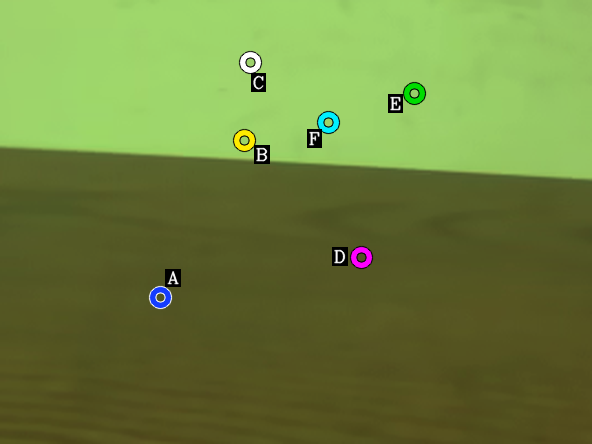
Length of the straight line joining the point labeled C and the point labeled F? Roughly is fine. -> About 8 centimeters
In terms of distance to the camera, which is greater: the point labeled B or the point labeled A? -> The point labeled B
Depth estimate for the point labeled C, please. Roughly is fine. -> About 59 centimeters
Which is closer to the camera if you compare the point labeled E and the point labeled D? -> The point labeled D
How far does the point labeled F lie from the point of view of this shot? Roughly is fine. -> About 60 centimeters
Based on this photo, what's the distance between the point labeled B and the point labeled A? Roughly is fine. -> About 21 centimeters
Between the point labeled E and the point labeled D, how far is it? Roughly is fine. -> About 16 centimeters
